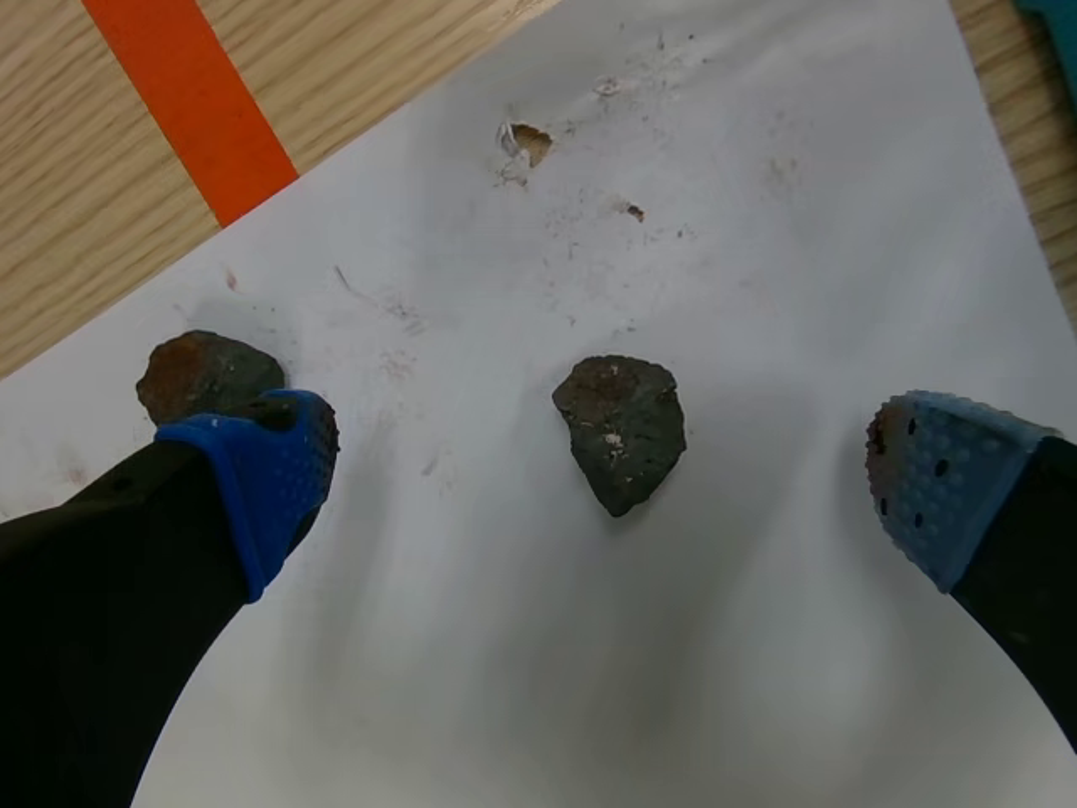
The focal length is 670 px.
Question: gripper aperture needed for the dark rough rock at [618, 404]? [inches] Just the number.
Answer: 0.8

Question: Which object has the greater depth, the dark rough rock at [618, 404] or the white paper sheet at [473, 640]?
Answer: white paper sheet

